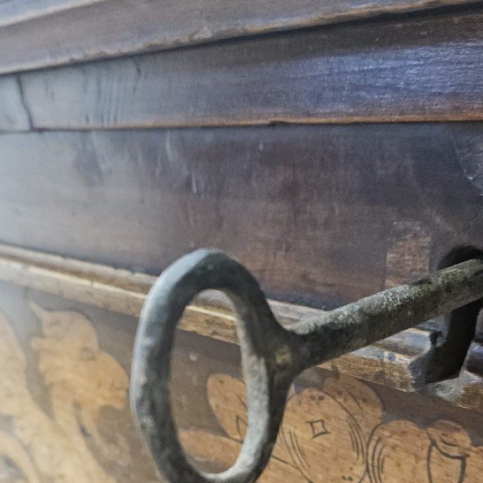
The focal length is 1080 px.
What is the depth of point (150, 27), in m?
0.347
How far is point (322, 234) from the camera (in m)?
0.348
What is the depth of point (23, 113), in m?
0.434
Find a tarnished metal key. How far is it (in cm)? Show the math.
Pixel: (265, 354)
Opposite edges: (134, 415), (481, 258)
Apparent size = √((481 - 134)² + (415 - 258)²) = 381 px
Physical size ≈ 9.6 cm
Distance from the camera = focal length · physical size / apparent size = 1080 · 9.6 / 381 = 27.2 cm
